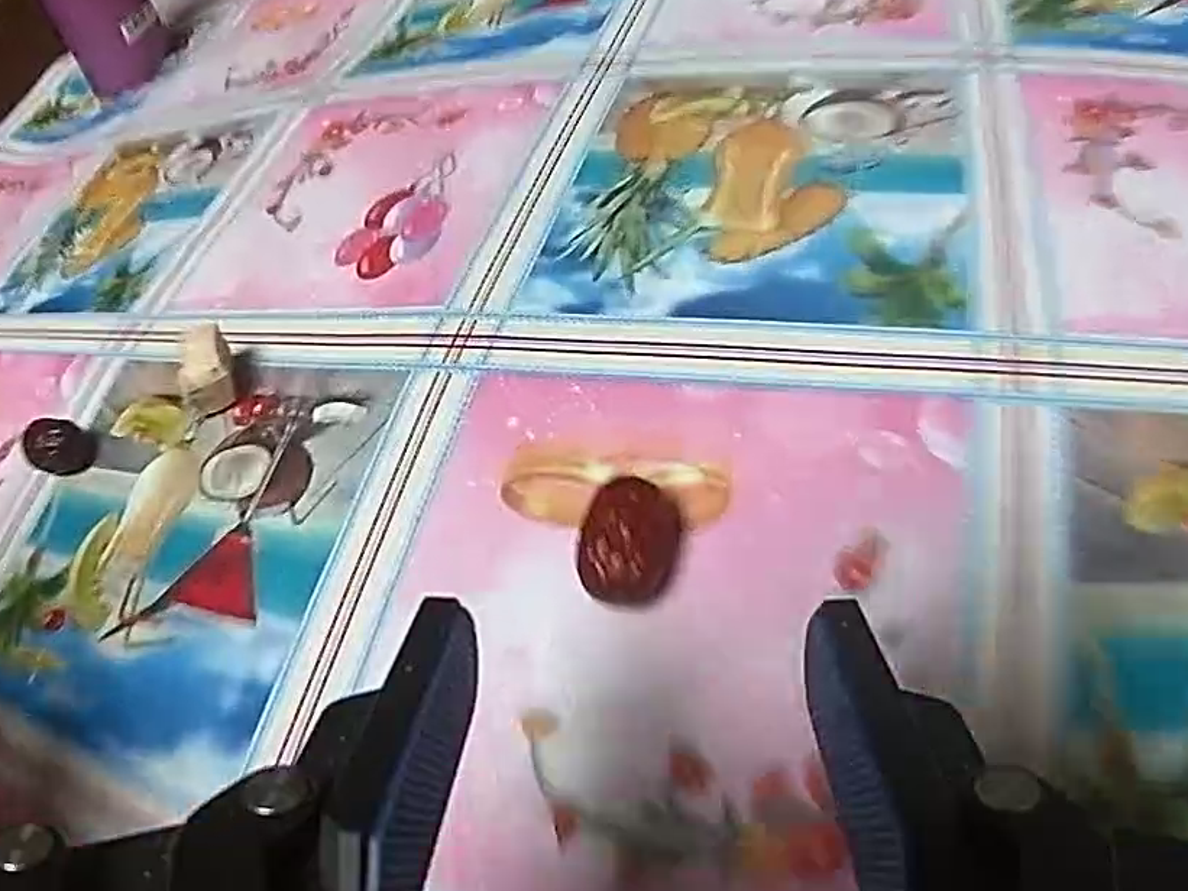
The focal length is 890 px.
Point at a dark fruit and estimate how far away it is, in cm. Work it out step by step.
Pixel: (630, 537)
Edge pixels: (620, 604), (638, 478)
Size in pixels = √((638 − 620)² + (604 − 478)²) = 127 px
True size ≈ 2.8 cm
Distance from the camera = focal length × true size ÷ size in pixels = 890 × 2.8 ÷ 127 = 19.6 cm
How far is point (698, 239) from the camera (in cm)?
25.0
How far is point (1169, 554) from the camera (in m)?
0.16
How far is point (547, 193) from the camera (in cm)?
28.0
